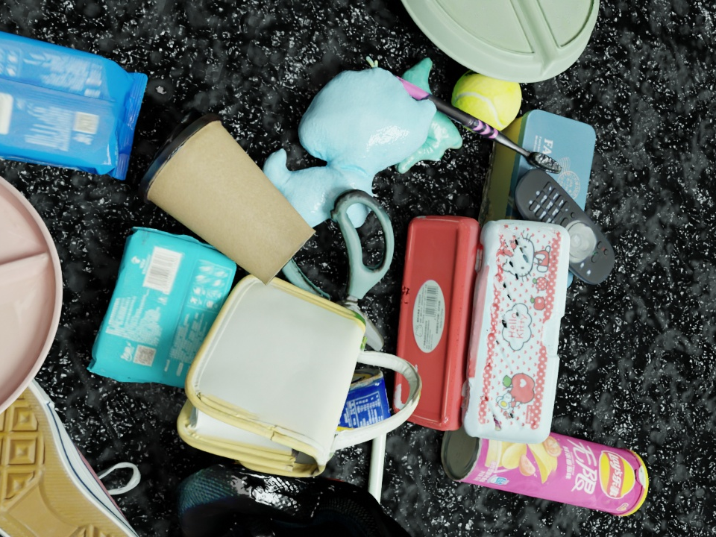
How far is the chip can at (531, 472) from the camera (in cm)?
70.3
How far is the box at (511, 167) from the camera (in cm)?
68.9
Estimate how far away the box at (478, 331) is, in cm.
63.1
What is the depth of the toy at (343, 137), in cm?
62.3
